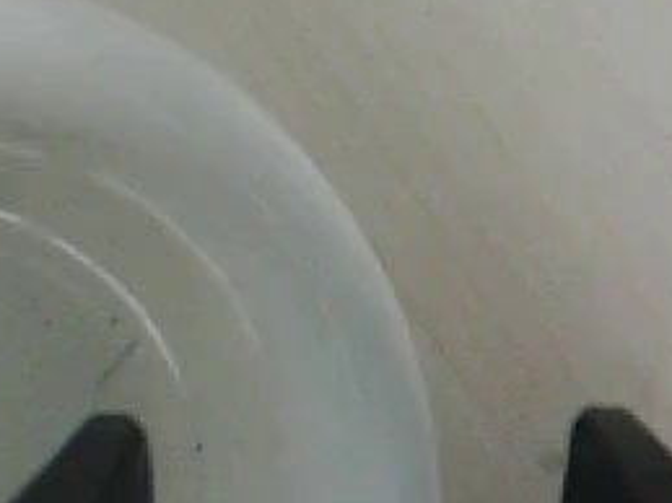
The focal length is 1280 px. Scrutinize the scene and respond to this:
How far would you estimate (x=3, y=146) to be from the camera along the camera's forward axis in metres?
0.194

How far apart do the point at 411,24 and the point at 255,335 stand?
0.059 meters

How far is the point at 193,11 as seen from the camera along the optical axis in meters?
0.206

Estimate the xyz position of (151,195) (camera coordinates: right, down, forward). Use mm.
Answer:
(-28, -9, 198)

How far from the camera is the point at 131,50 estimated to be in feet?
0.665

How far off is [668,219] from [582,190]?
0.016m

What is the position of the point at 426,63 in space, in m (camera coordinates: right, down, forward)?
(0.015, -0.032, 0.213)

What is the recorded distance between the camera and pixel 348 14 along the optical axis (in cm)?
21.1

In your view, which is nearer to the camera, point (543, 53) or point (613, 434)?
point (613, 434)

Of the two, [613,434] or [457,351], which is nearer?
[613,434]

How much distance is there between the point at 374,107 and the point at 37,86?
5.4cm

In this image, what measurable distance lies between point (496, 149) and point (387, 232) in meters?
0.024

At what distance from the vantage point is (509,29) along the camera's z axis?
0.216 meters

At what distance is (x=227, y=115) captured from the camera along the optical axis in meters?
0.204

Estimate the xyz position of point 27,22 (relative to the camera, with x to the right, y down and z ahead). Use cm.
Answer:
(-4.8, -3.6, 19.9)

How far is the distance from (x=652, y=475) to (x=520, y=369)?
4.18 inches

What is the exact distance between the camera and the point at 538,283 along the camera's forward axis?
0.212 metres

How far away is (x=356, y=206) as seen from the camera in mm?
208

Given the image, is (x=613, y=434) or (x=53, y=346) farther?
(x=53, y=346)

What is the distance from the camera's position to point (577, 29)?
0.716 feet

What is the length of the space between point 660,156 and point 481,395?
5.2 centimetres
